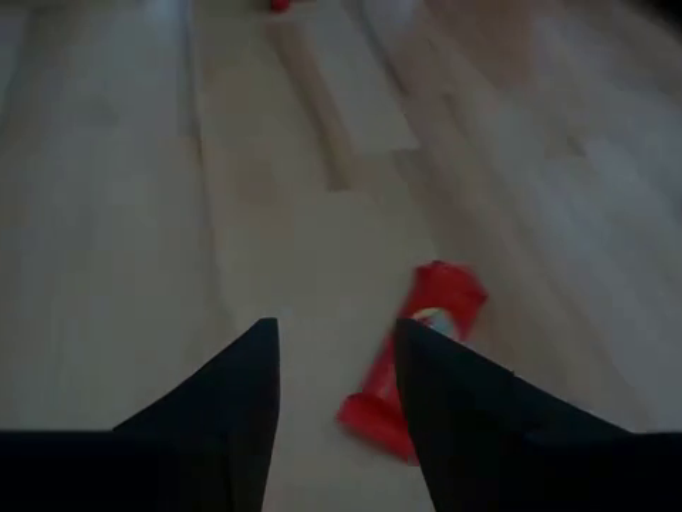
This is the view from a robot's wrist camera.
Q: How far is the red candy bar wrapper at (446, 297) displaced sideways from the gripper fingers?
A: right 57 mm
Q: Is the red candy bar wrapper at (446, 297) beyond where the jaws end up after a 54 mm advance along their pointing direction? Reply YES or NO.
A: YES
